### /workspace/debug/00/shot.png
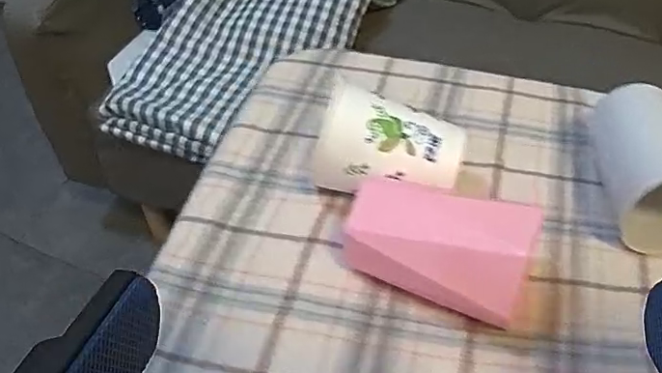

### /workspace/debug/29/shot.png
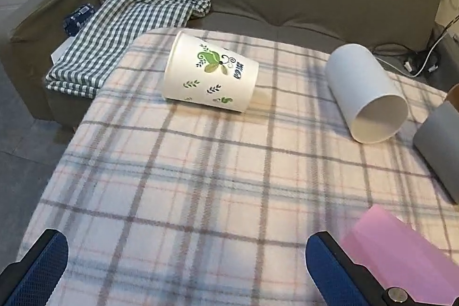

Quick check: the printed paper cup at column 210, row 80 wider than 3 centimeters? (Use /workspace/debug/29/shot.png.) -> Yes.
